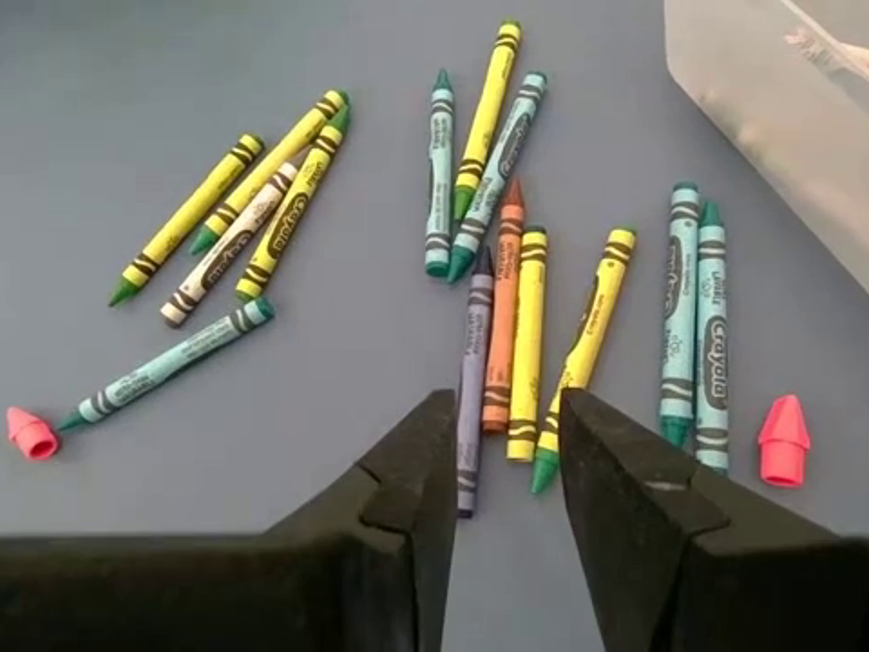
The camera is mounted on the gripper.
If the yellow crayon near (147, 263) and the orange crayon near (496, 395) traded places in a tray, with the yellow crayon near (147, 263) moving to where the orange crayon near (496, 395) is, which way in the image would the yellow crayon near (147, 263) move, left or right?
Right
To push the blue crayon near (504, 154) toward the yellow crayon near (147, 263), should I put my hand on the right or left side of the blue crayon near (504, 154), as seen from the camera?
Right
